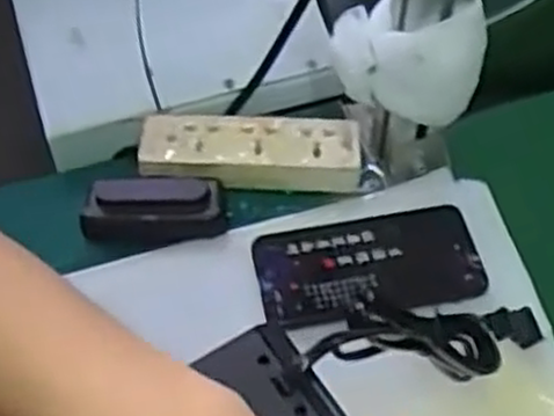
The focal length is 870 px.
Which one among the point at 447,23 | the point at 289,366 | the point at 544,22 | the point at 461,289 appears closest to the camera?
the point at 289,366

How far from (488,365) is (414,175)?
0.631 feet

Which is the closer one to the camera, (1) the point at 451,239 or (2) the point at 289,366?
(2) the point at 289,366

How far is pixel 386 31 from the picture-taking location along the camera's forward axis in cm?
57.8

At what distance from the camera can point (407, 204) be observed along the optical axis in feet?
2.161

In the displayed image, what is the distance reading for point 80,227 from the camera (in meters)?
0.650

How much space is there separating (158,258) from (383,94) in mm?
199

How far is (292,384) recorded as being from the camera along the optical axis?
367 millimetres

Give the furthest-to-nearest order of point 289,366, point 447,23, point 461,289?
point 461,289 → point 447,23 → point 289,366

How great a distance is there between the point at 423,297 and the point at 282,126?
179 millimetres

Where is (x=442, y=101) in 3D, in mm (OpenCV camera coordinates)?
(112, -73, 595)

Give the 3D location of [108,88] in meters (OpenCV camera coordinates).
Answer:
(-0.179, -0.127, 0.914)

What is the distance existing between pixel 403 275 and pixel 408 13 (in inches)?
7.07

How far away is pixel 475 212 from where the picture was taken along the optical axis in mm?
651

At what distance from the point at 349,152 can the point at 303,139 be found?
4.0 centimetres

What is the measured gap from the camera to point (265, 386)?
1.211 ft

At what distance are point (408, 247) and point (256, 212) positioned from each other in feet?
0.427

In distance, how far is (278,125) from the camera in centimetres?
68.8

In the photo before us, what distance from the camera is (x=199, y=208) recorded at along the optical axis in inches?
25.38

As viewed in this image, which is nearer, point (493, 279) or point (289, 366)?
point (289, 366)

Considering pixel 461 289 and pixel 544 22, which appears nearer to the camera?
pixel 461 289

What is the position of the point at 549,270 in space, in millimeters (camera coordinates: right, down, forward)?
(237, 54, 771)

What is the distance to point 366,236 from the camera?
63.5 centimetres
